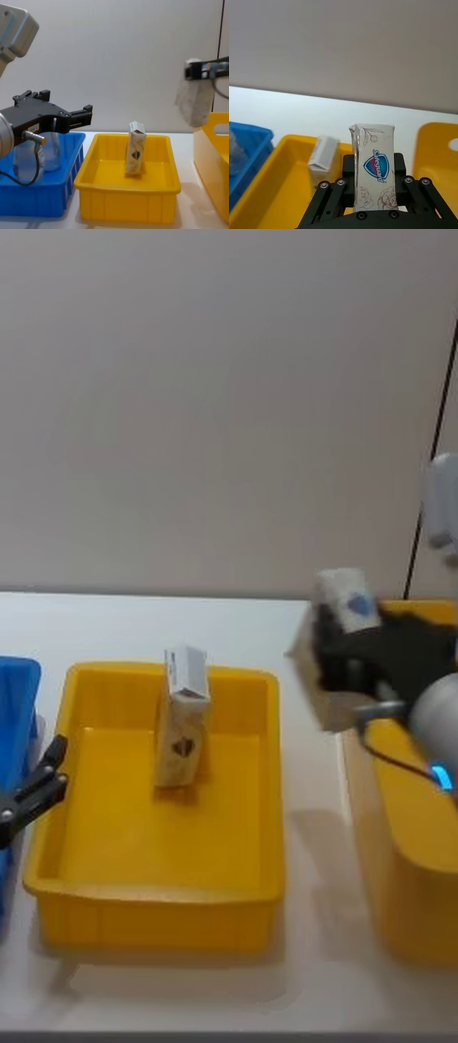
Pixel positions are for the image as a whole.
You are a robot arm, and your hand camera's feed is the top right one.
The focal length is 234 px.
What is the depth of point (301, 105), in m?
0.590
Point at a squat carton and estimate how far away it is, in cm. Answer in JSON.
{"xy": [373, 139], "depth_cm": 16.3}
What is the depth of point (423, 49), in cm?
46.5
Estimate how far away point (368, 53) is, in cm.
49.8
